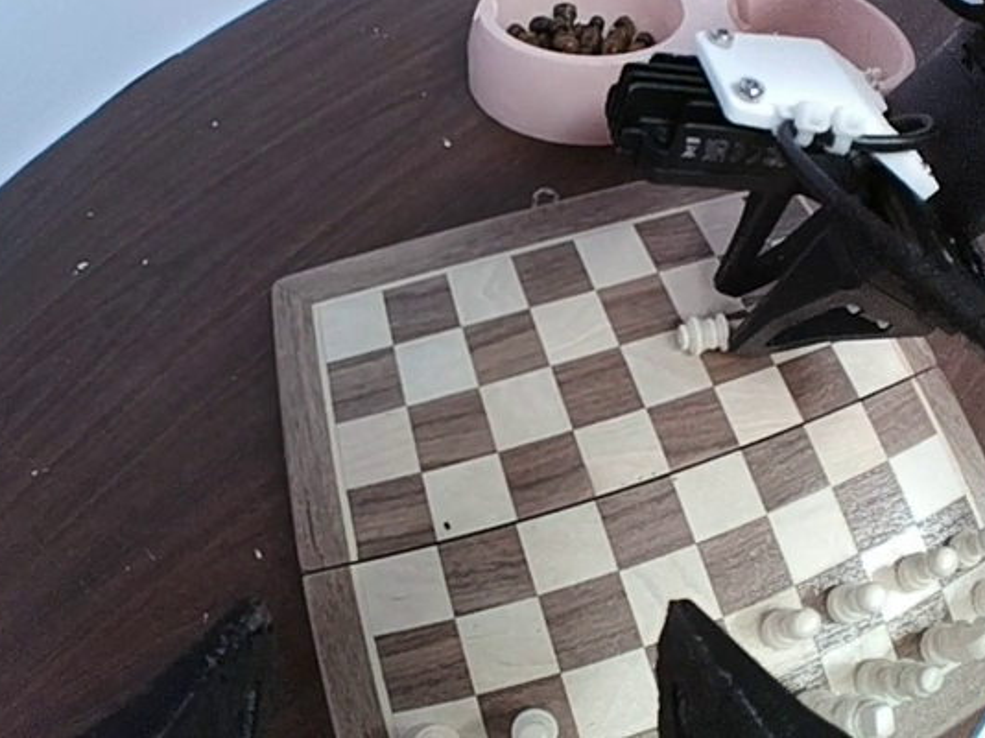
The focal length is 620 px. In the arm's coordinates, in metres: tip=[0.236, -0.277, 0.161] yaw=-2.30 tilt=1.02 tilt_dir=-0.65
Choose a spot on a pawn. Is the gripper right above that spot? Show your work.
Pawn: at (917, 571)
Where the gripper would land: (508, 660)
Offset right in the picture ~ 0.156 m
Offset up in the picture ~ 0.012 m
Picture right, in the arm's axes = (cos(yaw), sin(yaw)) = (cos(-2.30), sin(-2.30)) = (-0.666, -0.746)
Picture up, in the arm's axes = (-sin(yaw), cos(yaw)) = (0.746, -0.666)
Move = offset right * picture right + offset up * picture up = 0.156 * (-0.666, -0.746) + 0.012 * (0.746, -0.666) = (-0.095, -0.124) m
New position = tip + move = (0.236, -0.277) + (-0.095, -0.124) = (0.141, -0.401) m
Length of the move = sqrt((-0.095)**2 + (-0.124)**2) = 0.156 m
Lined up (within 0.02 m)? 0.156 >= 0.02, so no
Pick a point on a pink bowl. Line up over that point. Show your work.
Pink bowl: at (545, 93)
Where the gripper would land: (508, 660)
Offset right in the picture ~ 0.029 m
Offset up in the picture ~ 0.282 m
Picture right, in the arm's axes = (cos(yaw), sin(yaw)) = (cos(-2.30), sin(-2.30)) = (-0.666, -0.746)
Picture up, in the arm's axes = (-sin(yaw), cos(yaw)) = (0.746, -0.666)
Move = offset right * picture right + offset up * picture up = 0.029 * (-0.666, -0.746) + 0.282 * (0.746, -0.666) = (0.191, -0.209) m
New position = tip + move = (0.236, -0.277) + (0.191, -0.209) = (0.427, -0.486) m
Length of the move = sqrt(0.191**2 + (-0.209)**2) = 0.283 m
Lined up already (within 0.02 m)? 0.283 >= 0.02, so no
